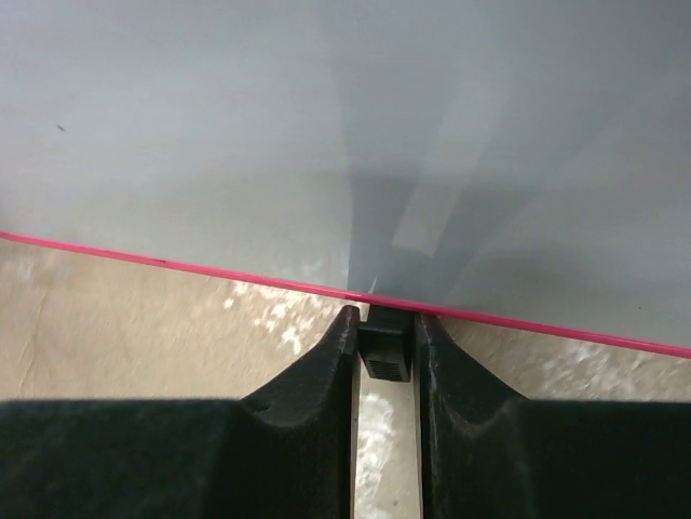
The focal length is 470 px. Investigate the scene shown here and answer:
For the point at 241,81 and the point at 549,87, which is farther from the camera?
the point at 241,81

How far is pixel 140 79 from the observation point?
0.592 ft

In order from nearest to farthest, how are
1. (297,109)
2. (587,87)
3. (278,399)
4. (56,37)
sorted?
(278,399)
(587,87)
(297,109)
(56,37)

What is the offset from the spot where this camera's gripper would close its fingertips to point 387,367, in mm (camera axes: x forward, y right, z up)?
(0, 0, -6)

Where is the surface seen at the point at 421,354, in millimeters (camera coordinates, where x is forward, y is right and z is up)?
(123, 20, -25)

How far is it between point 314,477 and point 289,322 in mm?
95

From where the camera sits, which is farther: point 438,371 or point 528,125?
point 528,125

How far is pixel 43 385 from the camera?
21.1 cm

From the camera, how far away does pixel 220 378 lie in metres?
0.180

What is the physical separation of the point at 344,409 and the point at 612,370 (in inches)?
3.24

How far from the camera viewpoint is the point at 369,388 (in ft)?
0.523

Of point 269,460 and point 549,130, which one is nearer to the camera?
point 269,460

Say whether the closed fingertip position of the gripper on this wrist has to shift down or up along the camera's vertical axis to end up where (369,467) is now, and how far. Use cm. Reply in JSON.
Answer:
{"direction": "down", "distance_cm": 4.4}

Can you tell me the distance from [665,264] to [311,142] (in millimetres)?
116

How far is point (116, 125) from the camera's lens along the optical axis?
0.611 feet

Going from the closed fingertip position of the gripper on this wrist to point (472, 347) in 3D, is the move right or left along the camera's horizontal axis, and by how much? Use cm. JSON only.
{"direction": "right", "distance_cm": 2.8}

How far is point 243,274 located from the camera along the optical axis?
174 mm

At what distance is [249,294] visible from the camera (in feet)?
0.568

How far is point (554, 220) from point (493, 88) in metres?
0.044

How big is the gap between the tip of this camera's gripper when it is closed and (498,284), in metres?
0.041

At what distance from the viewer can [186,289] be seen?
182 mm

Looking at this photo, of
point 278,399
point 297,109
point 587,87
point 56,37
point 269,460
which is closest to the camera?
point 269,460

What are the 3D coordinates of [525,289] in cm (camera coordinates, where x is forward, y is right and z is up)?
(14.0, 5.6, -0.9)

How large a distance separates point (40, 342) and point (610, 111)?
23.4 cm

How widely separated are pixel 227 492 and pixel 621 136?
135mm

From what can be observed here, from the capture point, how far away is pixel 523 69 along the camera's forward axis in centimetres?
13.5

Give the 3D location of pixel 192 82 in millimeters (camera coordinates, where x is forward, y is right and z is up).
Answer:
(173, -54, 63)
